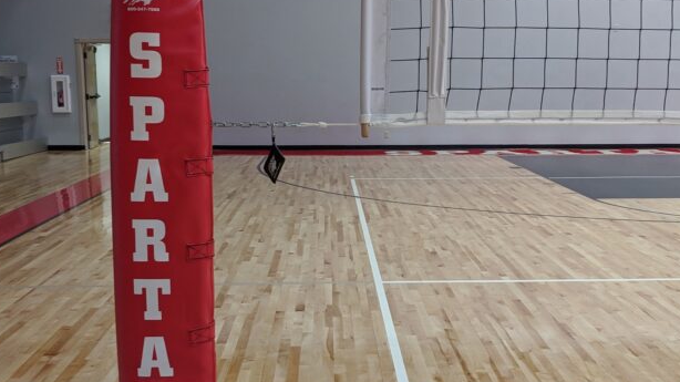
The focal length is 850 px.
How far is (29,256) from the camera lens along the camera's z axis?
6152 mm

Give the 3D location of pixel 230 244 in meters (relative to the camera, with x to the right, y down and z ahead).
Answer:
(-0.84, 0.41, 6.54)

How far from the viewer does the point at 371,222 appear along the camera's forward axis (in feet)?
24.3

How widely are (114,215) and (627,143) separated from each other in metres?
12.2

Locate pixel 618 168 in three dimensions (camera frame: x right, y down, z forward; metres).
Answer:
(3.61, -0.29, 10.85)

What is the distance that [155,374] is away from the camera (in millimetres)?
2568

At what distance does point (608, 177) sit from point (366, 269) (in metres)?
5.35

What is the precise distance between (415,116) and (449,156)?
8.03 m

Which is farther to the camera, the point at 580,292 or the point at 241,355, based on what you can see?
the point at 580,292

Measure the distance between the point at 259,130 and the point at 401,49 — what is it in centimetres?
249

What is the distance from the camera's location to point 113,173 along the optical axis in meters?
2.50

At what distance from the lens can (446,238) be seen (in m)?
6.71

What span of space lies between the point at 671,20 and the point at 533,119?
27.8 ft

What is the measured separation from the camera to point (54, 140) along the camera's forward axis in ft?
43.2

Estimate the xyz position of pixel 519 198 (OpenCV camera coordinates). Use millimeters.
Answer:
(1839, 79, 8584)

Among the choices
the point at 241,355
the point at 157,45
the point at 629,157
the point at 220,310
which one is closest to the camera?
the point at 157,45

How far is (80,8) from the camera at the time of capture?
1280 cm

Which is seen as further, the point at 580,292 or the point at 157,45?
the point at 580,292

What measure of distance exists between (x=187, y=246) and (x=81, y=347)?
193 centimetres

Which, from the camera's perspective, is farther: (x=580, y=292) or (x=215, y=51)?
(x=215, y=51)

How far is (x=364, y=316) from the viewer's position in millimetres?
4664

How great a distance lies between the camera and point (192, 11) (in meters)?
2.44

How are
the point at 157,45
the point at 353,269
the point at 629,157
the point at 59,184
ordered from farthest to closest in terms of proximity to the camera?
1. the point at 629,157
2. the point at 59,184
3. the point at 353,269
4. the point at 157,45
